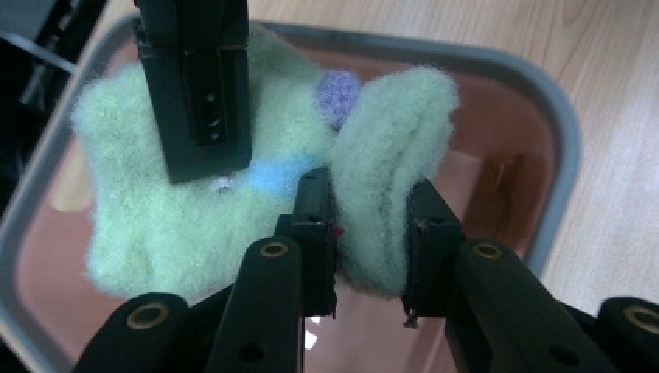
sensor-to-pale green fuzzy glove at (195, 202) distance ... 10.2 cm
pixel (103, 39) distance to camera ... 21.7 cm
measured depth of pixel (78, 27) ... 164.5 cm
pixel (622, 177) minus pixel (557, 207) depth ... 6.4 cm
